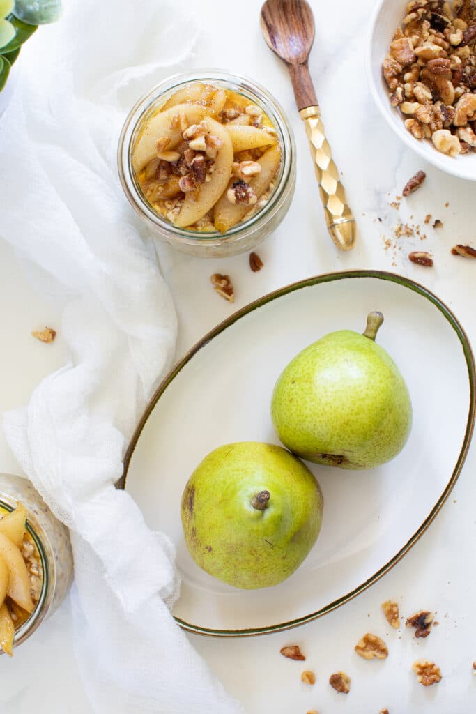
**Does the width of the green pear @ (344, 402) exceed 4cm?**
yes

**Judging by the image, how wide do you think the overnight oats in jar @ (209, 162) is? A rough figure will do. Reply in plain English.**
9cm or so.

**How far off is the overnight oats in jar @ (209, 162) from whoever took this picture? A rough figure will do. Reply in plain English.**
Estimated at 50cm.

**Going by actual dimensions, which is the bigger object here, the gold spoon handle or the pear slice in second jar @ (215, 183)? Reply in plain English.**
That would be the gold spoon handle.

